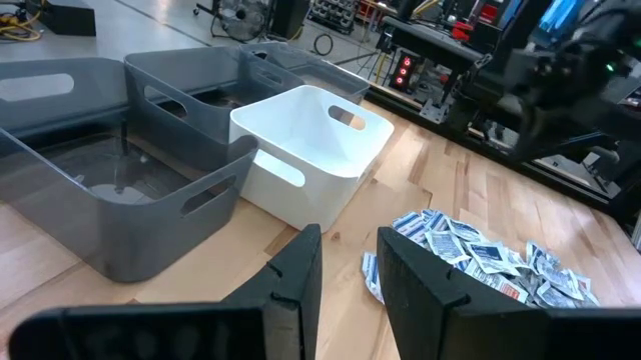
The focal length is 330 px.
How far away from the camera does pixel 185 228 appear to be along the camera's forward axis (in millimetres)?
257

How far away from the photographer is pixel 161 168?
0.364 metres

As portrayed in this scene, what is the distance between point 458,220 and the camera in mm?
468

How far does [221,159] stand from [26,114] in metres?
0.190

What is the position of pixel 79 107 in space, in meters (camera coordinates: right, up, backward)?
(-0.264, 0.079, -0.347)

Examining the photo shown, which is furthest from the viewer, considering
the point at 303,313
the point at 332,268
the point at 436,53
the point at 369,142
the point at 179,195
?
the point at 436,53

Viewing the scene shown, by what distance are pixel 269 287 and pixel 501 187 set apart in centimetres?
65.1

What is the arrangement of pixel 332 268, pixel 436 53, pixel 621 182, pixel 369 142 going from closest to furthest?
pixel 332 268
pixel 369 142
pixel 621 182
pixel 436 53

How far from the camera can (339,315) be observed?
279 millimetres

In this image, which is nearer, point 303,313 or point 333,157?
point 303,313

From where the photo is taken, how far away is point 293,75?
51.2 centimetres

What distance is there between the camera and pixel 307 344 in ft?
0.243

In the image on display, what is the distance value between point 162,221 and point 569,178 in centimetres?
85.0

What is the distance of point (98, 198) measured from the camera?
0.198 m

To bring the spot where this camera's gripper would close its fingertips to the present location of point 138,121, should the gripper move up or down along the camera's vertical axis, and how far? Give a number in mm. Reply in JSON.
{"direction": "up", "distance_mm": 89}

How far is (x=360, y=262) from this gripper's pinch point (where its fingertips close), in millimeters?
237

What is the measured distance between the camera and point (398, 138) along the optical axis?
66.2cm

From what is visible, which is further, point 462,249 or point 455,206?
point 455,206

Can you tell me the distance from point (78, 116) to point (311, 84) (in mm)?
376

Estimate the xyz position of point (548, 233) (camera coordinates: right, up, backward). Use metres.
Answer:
(0.371, -0.088, -0.529)

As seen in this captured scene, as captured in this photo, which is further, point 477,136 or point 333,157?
point 477,136

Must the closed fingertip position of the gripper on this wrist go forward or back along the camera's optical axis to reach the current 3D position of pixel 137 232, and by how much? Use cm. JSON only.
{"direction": "forward", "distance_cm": 10.7}

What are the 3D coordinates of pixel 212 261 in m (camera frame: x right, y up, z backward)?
(-0.097, -0.072, -0.283)

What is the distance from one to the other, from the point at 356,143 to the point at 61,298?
0.355m

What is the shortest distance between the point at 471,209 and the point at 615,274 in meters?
0.236

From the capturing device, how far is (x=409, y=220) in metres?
0.404

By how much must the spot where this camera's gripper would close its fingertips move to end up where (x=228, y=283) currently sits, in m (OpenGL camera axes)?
(-0.090, -0.068, -0.163)
